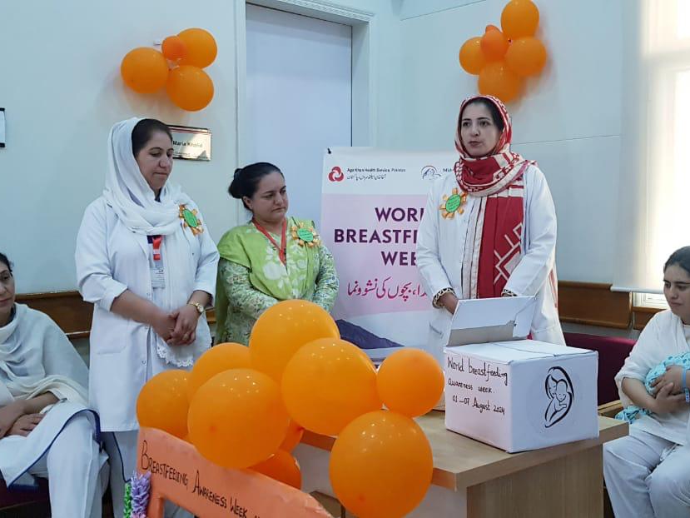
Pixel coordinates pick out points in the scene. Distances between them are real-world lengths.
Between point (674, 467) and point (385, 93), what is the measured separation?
2955 millimetres

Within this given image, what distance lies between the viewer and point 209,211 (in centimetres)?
395

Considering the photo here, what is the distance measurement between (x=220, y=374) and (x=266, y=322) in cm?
17

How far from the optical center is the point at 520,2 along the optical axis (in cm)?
377

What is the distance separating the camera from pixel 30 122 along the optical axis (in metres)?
3.42

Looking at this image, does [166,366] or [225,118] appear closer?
[166,366]

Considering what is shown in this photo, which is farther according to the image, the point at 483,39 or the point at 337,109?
the point at 337,109

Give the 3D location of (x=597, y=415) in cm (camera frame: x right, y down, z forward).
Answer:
(50, 31, 148)

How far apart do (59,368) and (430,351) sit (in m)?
1.43

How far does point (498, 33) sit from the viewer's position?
12.5 feet

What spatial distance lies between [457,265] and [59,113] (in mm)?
1885

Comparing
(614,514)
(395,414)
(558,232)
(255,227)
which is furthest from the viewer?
(558,232)

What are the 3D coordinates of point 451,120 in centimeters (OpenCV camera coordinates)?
(62, -81, 442)

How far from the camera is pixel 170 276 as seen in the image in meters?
2.85

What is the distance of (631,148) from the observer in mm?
3422

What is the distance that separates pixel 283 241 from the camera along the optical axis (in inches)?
126

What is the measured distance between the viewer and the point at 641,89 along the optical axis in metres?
3.38

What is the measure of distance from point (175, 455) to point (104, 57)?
2.54 meters

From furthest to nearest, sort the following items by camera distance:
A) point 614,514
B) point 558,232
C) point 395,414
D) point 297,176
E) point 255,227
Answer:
point 297,176 → point 558,232 → point 255,227 → point 614,514 → point 395,414

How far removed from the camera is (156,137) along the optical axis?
2.82m

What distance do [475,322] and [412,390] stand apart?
0.32 m

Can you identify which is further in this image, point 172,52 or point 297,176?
point 297,176

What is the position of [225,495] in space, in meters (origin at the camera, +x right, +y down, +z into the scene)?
(-0.21, 0.43, 1.41)
